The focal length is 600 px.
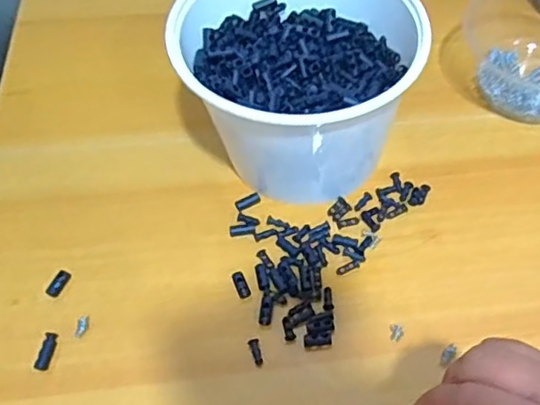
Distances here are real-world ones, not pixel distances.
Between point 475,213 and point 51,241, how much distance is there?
31.0 centimetres

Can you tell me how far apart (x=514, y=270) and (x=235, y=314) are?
0.20 m

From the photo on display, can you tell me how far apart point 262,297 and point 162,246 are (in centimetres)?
8.6

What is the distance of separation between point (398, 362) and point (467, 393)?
0.14 m

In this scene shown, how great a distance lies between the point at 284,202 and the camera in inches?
17.99

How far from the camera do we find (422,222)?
0.44 meters

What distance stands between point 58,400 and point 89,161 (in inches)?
7.42

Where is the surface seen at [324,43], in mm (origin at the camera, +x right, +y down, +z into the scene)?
(44, -118, 460)

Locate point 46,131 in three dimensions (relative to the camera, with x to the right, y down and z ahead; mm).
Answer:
(-171, -54, 513)

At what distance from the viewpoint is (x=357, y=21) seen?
18.18 inches

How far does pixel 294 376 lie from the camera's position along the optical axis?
37.5 cm

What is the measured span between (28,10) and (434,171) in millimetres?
408

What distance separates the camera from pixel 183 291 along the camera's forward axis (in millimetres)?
421

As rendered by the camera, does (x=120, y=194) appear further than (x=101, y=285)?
Yes

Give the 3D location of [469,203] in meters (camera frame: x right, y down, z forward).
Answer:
(0.154, 0.001, 0.444)

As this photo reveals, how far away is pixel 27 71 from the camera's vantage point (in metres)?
0.55

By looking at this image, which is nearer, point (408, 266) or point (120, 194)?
point (408, 266)

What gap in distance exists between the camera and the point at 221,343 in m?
0.39

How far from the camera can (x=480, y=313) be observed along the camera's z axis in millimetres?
387

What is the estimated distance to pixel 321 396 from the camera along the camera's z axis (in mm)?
364
